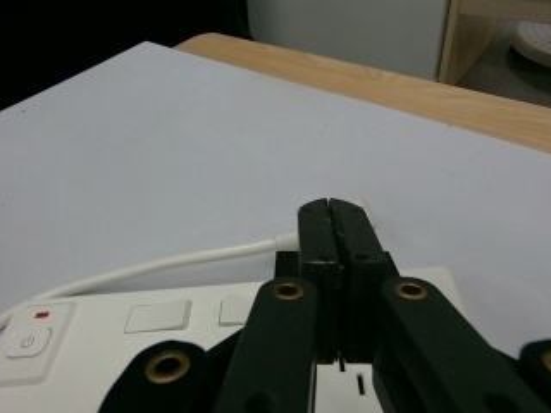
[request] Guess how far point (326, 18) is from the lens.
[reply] 1.374 m, roughly.
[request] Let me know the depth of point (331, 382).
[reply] I'd estimate 0.143 m.
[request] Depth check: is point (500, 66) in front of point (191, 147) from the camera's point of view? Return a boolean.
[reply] False
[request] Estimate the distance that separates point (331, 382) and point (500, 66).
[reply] About 1.716 m, straight-line.
